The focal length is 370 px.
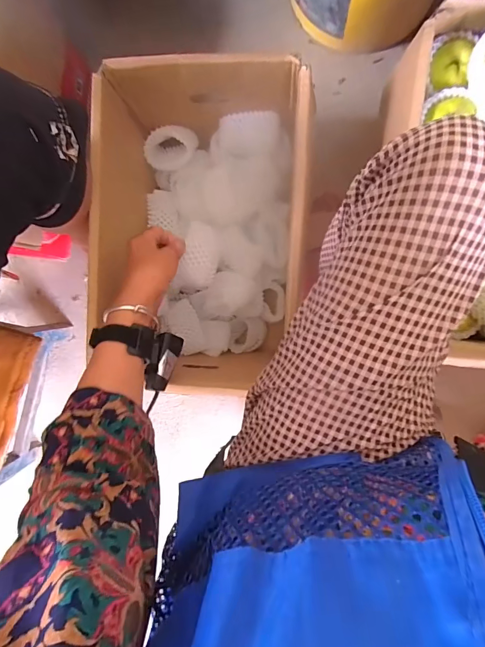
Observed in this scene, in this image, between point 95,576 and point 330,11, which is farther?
point 330,11

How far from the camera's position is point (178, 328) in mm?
622

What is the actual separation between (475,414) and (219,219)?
632 mm

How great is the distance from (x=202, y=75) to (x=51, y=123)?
24.7cm

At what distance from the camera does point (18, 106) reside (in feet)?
0.985

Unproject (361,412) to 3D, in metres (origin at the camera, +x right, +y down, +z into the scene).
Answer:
(0.093, 0.070, 0.287)

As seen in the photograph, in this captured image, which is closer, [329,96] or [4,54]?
[4,54]

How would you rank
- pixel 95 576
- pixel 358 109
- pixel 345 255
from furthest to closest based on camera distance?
pixel 358 109, pixel 345 255, pixel 95 576

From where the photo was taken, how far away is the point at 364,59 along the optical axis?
0.681 m

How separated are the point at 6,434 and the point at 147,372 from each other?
26.4 centimetres

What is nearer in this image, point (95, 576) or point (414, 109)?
point (95, 576)

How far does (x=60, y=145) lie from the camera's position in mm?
349

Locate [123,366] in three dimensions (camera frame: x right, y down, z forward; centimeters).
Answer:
(-11.9, 4.3, 36.7)

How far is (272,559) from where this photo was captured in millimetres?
177

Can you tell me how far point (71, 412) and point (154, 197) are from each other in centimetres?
43.9

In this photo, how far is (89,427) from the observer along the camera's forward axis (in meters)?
0.315

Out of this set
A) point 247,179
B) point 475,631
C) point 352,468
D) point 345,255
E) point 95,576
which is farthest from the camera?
point 247,179

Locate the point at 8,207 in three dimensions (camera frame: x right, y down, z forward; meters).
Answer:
(-0.247, -0.122, 0.386)

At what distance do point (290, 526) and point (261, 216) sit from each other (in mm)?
506

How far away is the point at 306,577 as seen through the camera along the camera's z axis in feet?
0.516

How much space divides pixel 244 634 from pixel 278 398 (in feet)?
0.598

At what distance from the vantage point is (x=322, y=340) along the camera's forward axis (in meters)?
0.289

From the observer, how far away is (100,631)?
16.9 cm
